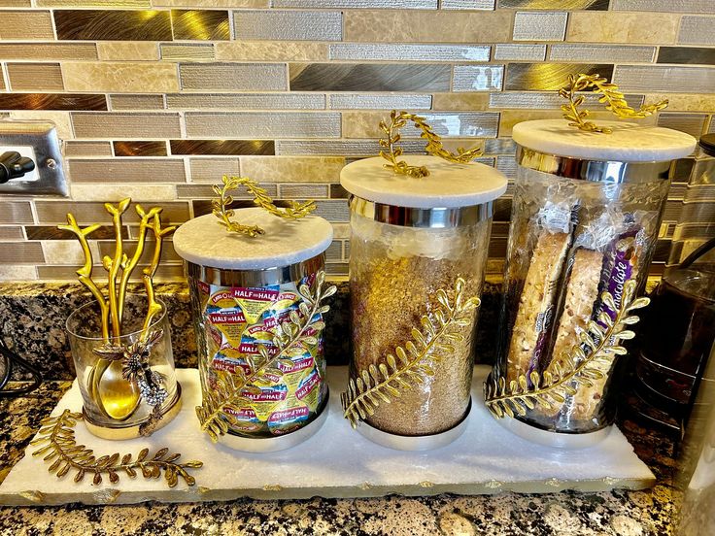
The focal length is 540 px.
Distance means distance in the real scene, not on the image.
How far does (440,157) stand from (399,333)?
0.22 m

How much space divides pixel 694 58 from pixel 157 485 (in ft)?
2.57

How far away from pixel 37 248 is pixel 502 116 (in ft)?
2.05

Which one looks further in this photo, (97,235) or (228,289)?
(97,235)

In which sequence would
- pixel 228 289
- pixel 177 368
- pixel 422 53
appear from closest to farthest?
1. pixel 228 289
2. pixel 422 53
3. pixel 177 368

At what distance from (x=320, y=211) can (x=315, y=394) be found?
0.24m

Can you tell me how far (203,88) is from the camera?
0.64 m

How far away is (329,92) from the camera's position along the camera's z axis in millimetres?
649

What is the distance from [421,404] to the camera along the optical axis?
59 centimetres

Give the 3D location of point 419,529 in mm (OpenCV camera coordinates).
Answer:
(61, 260, 536)

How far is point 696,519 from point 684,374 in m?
0.22

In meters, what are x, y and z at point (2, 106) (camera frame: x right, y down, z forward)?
(-0.43, -0.19, 0.65)

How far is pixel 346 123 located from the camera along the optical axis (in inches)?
26.1

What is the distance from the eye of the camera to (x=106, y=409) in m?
0.62

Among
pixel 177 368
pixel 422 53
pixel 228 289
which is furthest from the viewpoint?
pixel 177 368

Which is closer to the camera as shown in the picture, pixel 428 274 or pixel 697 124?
pixel 428 274

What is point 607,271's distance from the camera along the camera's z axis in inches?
21.8

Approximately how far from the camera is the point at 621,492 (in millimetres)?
586

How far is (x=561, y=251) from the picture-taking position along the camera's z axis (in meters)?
0.56

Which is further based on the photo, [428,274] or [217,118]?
[217,118]

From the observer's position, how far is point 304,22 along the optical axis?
620 mm

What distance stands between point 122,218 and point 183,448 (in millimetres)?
301

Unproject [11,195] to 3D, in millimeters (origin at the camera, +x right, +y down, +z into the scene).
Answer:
(-438, -91, 684)
